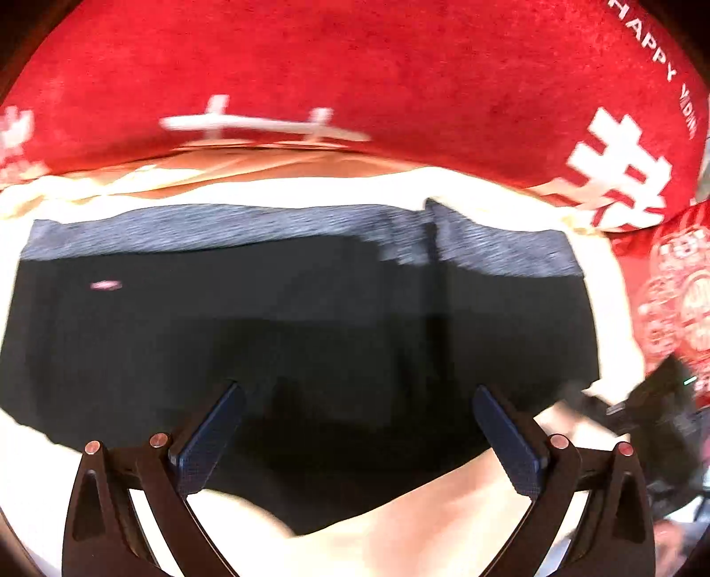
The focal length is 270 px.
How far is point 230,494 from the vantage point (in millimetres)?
126

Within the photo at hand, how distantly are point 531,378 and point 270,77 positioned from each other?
0.997 feet

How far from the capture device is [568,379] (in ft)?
0.70

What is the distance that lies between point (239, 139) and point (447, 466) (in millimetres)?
279

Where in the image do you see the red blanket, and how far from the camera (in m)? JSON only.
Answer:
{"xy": [355, 71], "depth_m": 0.126}

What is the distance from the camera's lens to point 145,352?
0.458ft

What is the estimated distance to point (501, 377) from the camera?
0.19 m

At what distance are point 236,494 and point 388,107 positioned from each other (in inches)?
10.93

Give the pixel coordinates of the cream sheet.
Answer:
(399, 523)

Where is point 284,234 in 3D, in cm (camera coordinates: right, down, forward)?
(-5.2, -4.6, 18.7)

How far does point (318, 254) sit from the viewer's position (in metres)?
0.19

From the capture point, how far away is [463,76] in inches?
4.92

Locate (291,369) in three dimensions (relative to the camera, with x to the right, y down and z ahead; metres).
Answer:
(-0.041, 0.043, 0.162)

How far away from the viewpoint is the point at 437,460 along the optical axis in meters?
0.16

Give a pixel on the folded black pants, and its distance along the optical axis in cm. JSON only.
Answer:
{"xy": [288, 337], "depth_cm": 16.7}

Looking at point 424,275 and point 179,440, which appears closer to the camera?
point 179,440

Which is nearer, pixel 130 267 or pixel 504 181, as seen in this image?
pixel 130 267

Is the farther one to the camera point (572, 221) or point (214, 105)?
point (572, 221)

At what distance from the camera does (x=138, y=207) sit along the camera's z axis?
0.539 ft

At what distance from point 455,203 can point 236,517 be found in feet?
1.03
